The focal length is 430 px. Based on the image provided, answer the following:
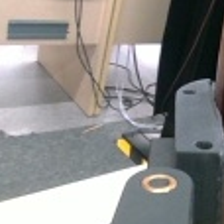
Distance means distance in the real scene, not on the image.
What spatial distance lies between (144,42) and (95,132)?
16.26 inches

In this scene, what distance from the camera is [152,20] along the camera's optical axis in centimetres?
169.0

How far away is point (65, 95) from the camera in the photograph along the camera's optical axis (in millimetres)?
1912

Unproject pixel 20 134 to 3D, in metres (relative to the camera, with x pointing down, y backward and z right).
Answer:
(0.078, -1.592, -0.315)

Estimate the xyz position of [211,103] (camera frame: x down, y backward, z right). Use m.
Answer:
(-0.002, -0.092, 0.022)

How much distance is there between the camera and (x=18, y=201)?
440 mm

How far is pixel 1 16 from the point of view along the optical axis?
4.657 ft

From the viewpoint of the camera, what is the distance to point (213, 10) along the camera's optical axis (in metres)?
1.371

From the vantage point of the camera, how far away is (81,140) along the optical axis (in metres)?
1.623

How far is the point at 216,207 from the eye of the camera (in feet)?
0.260

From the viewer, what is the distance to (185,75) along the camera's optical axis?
4.941ft

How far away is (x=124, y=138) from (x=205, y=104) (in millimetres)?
1570

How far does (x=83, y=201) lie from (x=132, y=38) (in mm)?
1308

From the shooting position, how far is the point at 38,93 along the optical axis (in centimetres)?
189.2

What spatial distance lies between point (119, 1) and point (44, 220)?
1.258 m

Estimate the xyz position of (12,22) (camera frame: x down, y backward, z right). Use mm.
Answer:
(-293, -1447, -316)

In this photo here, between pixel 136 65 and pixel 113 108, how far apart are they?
0.215 m
